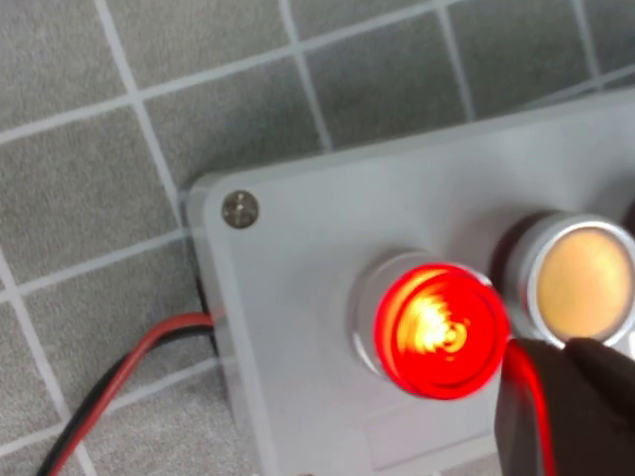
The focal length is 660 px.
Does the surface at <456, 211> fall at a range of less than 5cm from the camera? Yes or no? No
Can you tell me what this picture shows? A grey box with round buttons, one glowing red and another yellow-orange, rests on a grey surface with pale grid lines, with wires coming out of its side.
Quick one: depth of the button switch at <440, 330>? The range from the camera to the button switch at <440, 330> is 11.7cm.
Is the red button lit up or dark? The red button is lit up.
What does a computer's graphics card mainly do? It mainly processes and produces the images shown on the screen.
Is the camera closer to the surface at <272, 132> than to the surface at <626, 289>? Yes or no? No
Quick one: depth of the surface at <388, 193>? By my estimate, the surface at <388, 193> is 12.9cm from the camera.
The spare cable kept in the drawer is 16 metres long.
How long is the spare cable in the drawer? The spare cable is 16 metres long.
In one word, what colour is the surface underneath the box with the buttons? Grey
